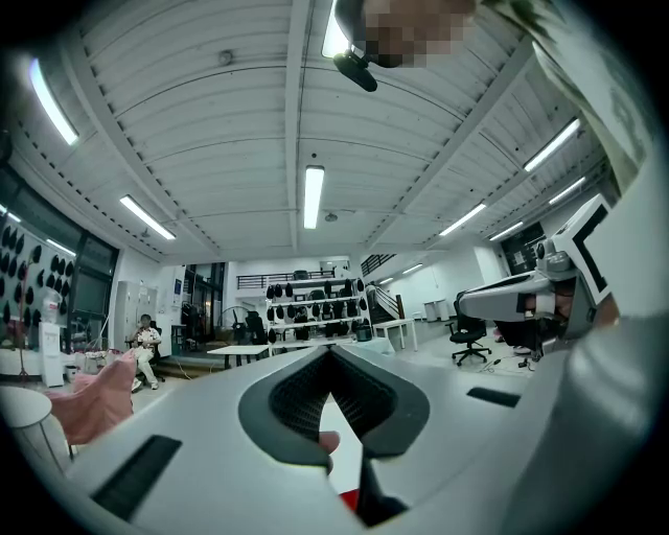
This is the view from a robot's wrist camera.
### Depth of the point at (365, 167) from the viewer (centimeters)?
Approximately 187 centimeters.

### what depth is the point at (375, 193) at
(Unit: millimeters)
Approximately 2387 millimeters.

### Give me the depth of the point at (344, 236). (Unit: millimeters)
Approximately 3726 millimeters.

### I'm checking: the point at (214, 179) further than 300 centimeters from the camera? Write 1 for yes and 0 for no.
0

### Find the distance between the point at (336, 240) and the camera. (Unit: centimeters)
Approximately 391 centimeters.

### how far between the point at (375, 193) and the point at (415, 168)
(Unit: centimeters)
Approximately 73 centimeters.

